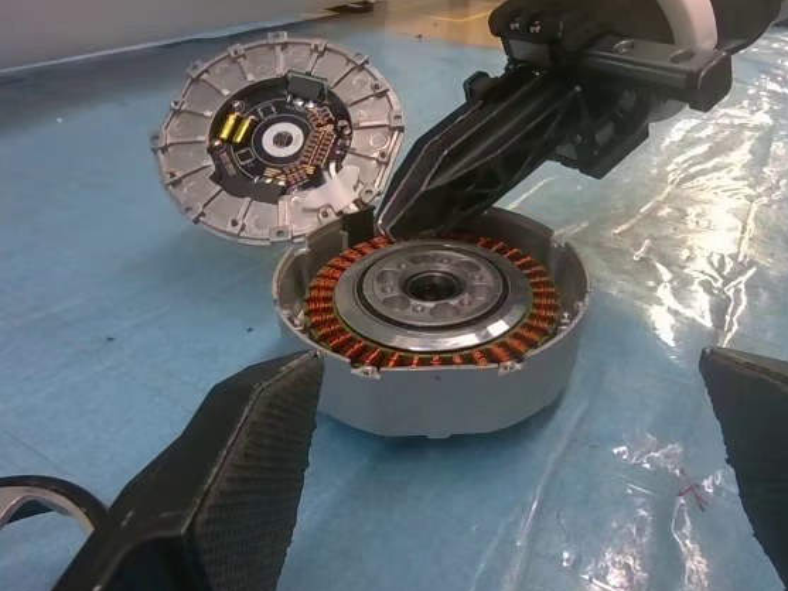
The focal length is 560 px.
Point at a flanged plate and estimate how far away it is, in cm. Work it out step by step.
Position in the image: (277, 142)
Opposite edges: (169, 190), (385, 82)
Size in pixels = √((385 − 169)² + (190 − 82)²) = 241 px
Physical size ≈ 9.1 cm
Depth = focal length × physical size / size in pixels = 560 × 9.1 / 241 = 21.1 cm
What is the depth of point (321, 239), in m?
0.186
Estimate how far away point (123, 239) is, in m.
0.242
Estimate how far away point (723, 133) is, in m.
0.383
